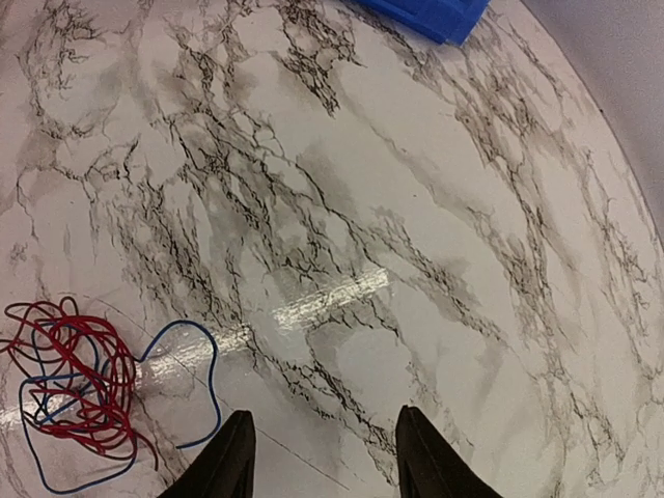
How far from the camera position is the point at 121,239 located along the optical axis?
0.632 ft

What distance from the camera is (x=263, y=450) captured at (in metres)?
0.178

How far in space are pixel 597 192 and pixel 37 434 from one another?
1.591 feet

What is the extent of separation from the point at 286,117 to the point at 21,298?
0.215 m

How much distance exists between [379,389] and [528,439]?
5.05 inches

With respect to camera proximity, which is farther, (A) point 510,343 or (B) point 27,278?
(A) point 510,343

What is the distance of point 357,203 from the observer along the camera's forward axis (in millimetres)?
222

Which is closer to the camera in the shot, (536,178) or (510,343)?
(510,343)

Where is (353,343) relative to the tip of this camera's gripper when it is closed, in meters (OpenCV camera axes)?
(0.016, 0.005, 0.108)

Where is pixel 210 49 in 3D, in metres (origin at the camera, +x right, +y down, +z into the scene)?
(-0.086, -0.149, 0.234)

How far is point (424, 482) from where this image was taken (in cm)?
6.9

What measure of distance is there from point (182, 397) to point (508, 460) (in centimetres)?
22.1

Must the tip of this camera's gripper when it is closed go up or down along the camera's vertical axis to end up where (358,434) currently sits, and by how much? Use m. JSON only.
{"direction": "down", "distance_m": 0.058}

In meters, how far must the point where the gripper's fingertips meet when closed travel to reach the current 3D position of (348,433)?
0.111

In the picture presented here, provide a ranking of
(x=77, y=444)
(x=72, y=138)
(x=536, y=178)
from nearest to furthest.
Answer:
1. (x=77, y=444)
2. (x=72, y=138)
3. (x=536, y=178)

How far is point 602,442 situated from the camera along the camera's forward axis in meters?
0.212

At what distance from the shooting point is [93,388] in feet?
0.555

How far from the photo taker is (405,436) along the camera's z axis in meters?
0.090

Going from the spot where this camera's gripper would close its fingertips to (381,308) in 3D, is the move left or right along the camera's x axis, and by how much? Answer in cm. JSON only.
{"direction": "right", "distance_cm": 3.3}

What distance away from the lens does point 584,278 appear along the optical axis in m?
0.243

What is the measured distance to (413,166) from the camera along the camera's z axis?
0.774 feet

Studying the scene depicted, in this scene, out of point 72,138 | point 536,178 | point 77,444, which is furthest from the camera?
point 536,178

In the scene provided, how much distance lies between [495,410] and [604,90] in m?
0.382

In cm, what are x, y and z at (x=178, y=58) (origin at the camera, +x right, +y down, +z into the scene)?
(-10.8, -14.1, 22.8)

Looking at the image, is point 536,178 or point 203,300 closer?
point 203,300

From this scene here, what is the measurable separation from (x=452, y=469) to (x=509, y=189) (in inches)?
9.33

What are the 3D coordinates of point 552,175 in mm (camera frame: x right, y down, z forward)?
(197, -61, 260)
